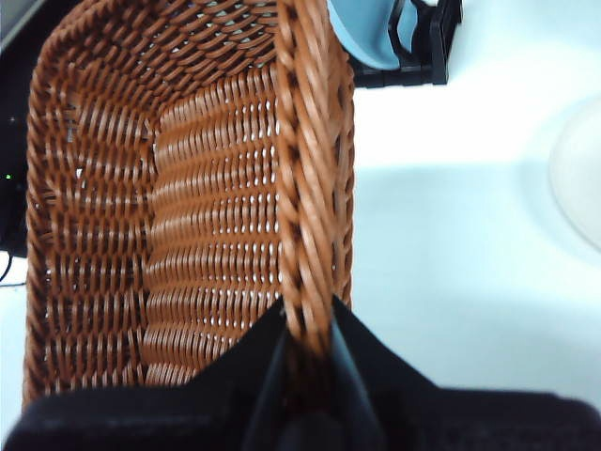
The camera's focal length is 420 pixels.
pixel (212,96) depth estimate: 239 millimeters.
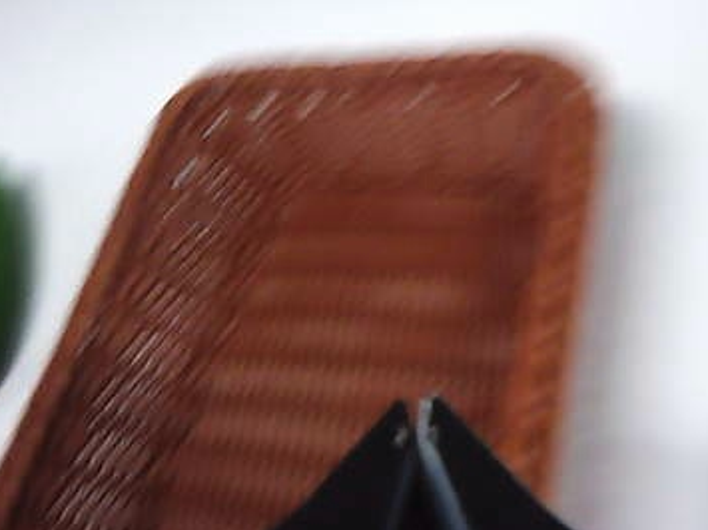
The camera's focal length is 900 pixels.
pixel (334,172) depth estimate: 417 millimeters.
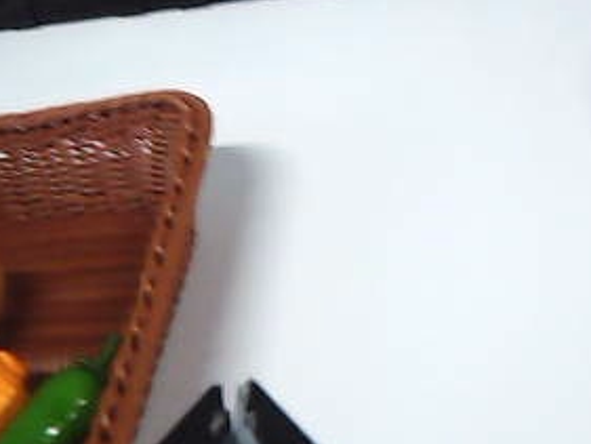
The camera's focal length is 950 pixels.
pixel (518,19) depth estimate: 544 millimeters.
